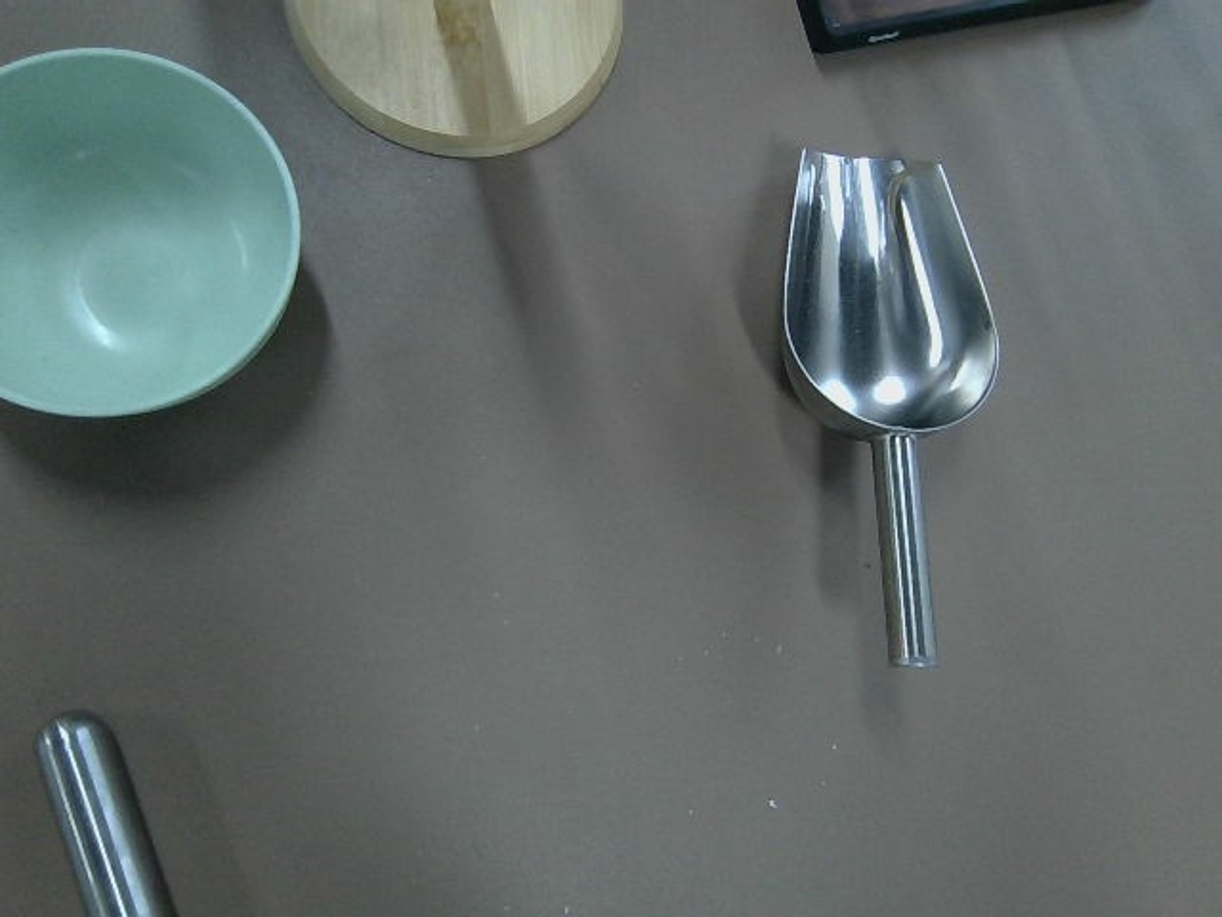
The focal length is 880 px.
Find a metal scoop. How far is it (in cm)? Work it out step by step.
Pixel: (888, 319)
Edges: (891, 161), (891, 660)
Size in the image = 660 − 161 = 499 px
Real size ≈ 22.7 cm
Distance = focal length × real size / size in the image = 880 × 22.7 / 499 = 40.0 cm
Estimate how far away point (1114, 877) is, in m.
0.406
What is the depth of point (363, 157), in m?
0.386
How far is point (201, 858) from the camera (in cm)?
34.2
